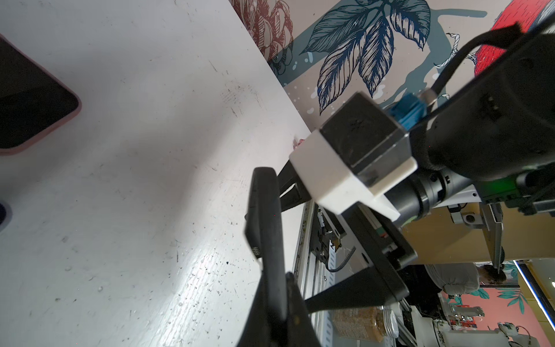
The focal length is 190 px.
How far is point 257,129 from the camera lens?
0.418 metres

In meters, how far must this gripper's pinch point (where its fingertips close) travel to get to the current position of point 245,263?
0.216

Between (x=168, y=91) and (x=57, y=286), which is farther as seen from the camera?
(x=168, y=91)

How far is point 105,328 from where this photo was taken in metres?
0.162

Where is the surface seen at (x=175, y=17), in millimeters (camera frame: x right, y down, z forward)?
(-167, -236, 325)

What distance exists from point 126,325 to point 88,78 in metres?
0.228

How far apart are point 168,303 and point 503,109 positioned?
0.969 feet

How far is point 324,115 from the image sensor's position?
661 mm

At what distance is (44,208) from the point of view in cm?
15.5

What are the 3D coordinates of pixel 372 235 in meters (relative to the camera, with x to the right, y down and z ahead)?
(0.068, 0.044, 0.138)

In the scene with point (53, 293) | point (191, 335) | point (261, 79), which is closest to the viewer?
point (53, 293)

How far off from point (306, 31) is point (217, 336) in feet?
2.043

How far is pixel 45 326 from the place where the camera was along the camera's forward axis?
14.0 cm

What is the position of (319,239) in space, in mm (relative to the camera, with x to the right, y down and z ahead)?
(102, 156, 462)

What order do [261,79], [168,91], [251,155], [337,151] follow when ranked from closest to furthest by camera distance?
[337,151] → [168,91] → [251,155] → [261,79]

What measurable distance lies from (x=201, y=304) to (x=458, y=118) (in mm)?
288

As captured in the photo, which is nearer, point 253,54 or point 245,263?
point 245,263

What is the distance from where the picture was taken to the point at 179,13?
13.17 inches

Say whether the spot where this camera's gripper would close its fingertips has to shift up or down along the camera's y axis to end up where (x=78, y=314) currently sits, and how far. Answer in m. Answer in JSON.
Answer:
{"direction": "down", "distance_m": 0.056}

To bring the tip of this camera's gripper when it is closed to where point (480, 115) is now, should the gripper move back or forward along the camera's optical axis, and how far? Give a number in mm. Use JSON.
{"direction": "forward", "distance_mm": 18}

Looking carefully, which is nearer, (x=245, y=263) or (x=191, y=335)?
(x=191, y=335)

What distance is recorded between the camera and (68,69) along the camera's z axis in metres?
0.192

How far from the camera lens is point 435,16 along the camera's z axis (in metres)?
0.433

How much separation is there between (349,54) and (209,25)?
1.176ft

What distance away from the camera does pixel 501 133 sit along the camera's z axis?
10.4cm

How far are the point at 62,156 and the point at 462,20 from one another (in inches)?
27.98

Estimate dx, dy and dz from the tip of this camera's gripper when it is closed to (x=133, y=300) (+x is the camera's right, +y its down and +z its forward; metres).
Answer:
(-0.131, 0.063, 0.087)
